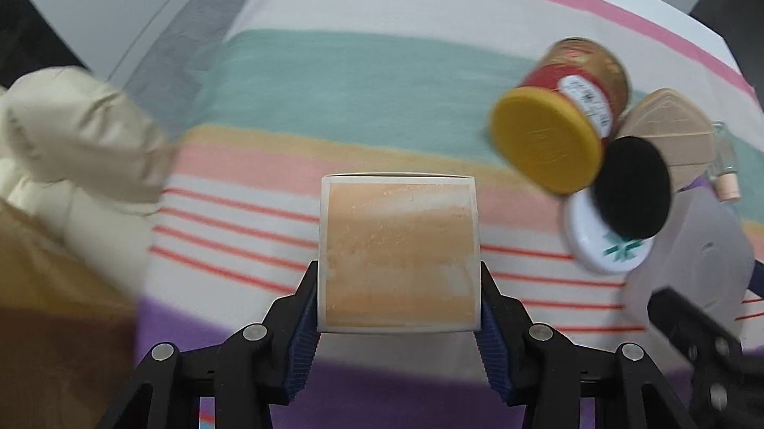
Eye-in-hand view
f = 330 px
Compared with the cardboard box at (398, 256), is the striped cloth at (354, 62) farther from the camera or closer to it?
Answer:
Farther.
In this gripper camera view, is the cardboard box at (398, 256) too wide to fit between fingers that open to 1 inch?
Answer:
Yes.
The striped cloth at (354, 62) remains still. In the picture, must the cardboard box at (398, 256) travel down or up to get to it?
Answer:
Up.
